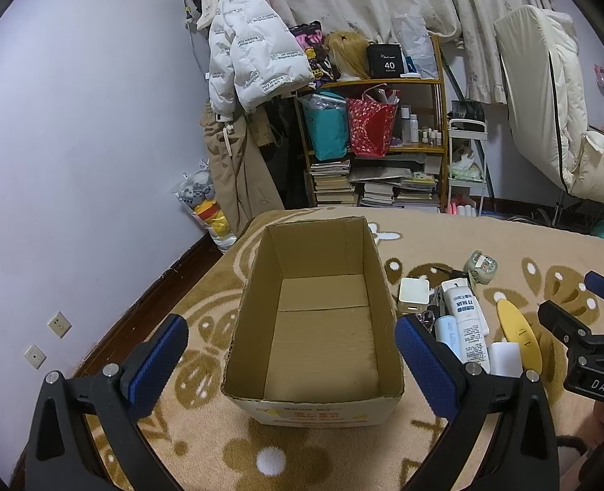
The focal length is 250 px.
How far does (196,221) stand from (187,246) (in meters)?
0.15

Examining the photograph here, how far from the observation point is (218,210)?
1163 millimetres

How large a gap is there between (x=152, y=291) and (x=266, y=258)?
1.00 metres

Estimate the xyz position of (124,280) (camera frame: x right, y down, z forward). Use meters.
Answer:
(-0.805, 0.160, 0.906)

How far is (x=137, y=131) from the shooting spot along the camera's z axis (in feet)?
2.83

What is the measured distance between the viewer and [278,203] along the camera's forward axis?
1.21 metres

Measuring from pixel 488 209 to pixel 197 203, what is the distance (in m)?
1.64

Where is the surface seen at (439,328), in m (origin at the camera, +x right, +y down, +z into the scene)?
(0.172, 0.103, 0.260)

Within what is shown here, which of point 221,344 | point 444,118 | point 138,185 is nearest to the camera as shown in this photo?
point 221,344

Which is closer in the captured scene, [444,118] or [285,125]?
[444,118]

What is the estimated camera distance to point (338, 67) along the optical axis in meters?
0.91

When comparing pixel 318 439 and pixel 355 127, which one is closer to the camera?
pixel 318 439

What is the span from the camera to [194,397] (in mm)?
258

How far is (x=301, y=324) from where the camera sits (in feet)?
1.08

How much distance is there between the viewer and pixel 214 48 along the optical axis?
68.4 centimetres

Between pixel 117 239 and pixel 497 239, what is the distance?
1.30 meters

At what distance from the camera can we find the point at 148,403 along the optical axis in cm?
5.9

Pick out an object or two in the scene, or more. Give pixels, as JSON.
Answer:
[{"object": "lilac wall", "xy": [75, 143]}]
